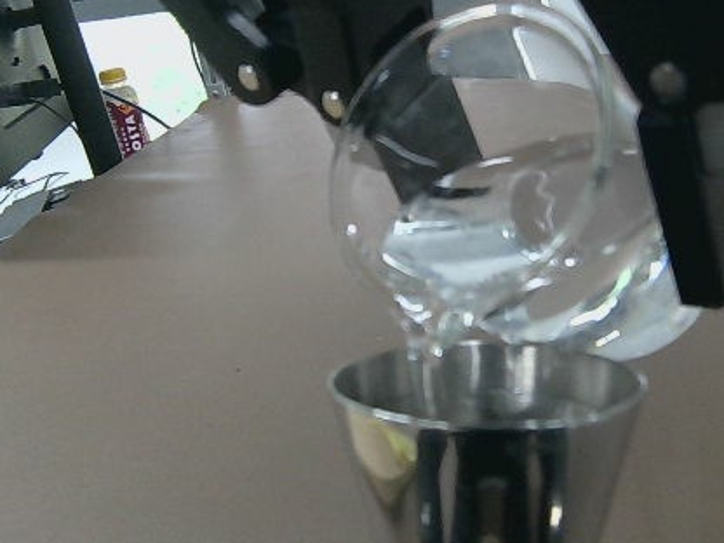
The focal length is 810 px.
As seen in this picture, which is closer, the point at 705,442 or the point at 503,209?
the point at 503,209

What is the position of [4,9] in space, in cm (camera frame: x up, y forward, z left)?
(31.1, 97.9, 42.3)

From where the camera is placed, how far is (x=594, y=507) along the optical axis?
121mm

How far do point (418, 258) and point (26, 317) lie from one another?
573 millimetres

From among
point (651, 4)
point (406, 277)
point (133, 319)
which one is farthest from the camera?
point (133, 319)

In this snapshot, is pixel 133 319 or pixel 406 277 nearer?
pixel 406 277

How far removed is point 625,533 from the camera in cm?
33.7

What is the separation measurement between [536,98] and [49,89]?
3.331 feet

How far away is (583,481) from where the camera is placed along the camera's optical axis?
0.380 ft

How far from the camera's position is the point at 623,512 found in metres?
0.348

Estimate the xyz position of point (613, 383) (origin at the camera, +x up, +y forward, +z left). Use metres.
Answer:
(-0.019, 0.138, -0.043)

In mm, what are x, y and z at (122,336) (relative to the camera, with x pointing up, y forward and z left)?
(-46, 590, 169)

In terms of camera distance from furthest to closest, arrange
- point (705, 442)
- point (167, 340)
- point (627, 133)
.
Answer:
point (167, 340) > point (705, 442) > point (627, 133)

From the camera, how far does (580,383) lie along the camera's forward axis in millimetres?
141

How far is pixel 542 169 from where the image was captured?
132mm

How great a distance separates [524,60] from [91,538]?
1.157 ft

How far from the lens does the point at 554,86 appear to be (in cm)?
12.6

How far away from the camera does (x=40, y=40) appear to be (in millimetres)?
1066

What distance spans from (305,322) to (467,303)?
422 millimetres

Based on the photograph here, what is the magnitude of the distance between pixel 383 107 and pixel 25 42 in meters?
1.005

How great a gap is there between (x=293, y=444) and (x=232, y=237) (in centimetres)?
32.7

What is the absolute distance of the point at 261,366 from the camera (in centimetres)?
51.7

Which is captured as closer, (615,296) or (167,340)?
(615,296)
